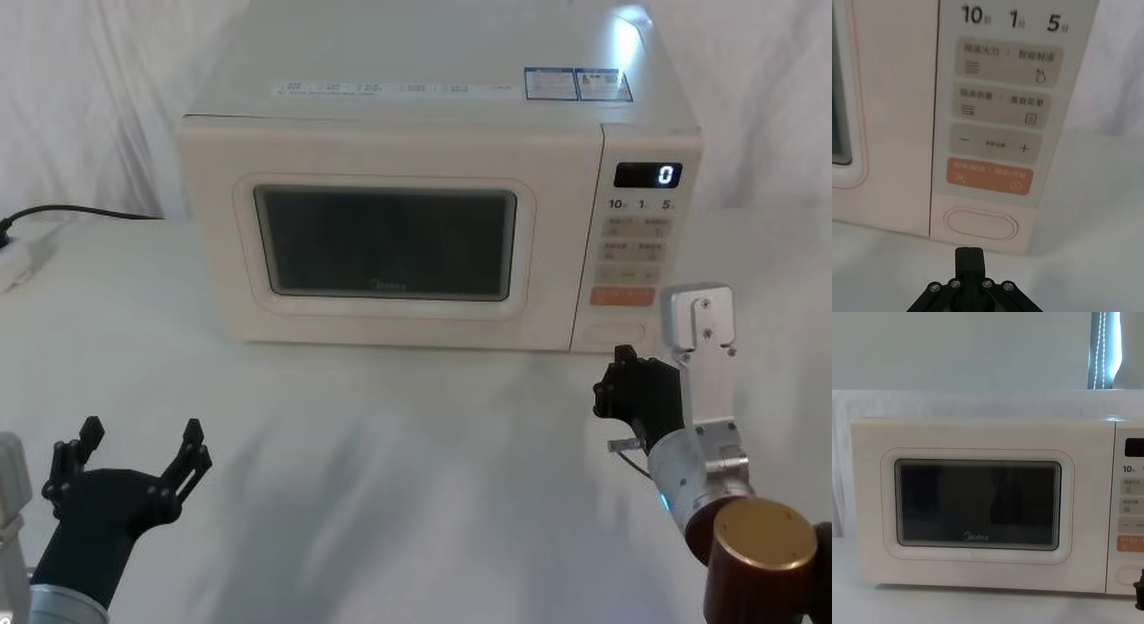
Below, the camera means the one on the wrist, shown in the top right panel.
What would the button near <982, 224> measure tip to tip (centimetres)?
roughly 5.8 cm
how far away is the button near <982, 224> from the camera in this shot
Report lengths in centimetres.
roughly 23.1 cm
